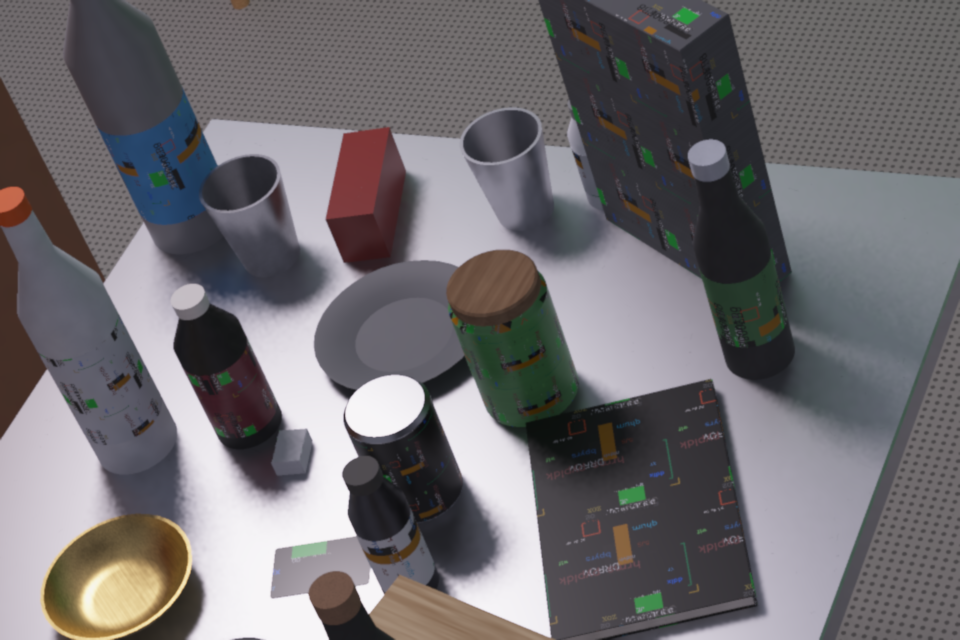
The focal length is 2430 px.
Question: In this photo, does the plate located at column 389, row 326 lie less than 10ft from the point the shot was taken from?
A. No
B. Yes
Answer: B

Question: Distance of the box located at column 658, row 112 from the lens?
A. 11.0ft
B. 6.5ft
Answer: B

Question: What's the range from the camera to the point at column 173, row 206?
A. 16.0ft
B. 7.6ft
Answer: B

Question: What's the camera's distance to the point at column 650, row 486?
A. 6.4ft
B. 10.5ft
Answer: A

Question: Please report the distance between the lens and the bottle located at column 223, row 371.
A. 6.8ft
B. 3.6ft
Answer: A

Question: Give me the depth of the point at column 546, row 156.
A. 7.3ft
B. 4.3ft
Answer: A

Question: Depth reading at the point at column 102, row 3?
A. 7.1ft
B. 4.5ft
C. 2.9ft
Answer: A

